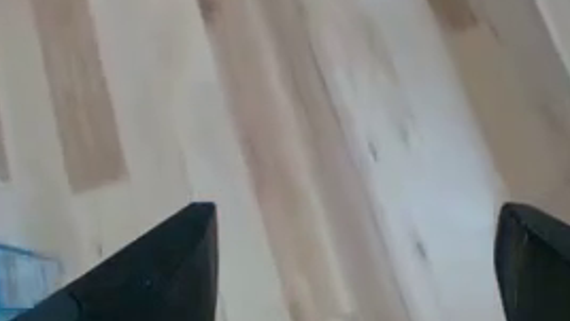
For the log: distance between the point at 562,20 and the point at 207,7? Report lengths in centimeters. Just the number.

28.8

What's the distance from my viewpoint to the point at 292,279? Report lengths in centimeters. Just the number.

49.7

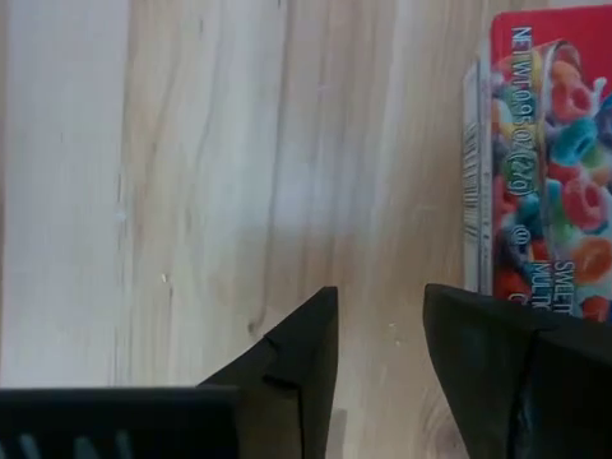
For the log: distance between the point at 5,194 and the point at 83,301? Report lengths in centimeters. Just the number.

4.7

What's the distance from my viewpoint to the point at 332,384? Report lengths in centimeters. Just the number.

8.6

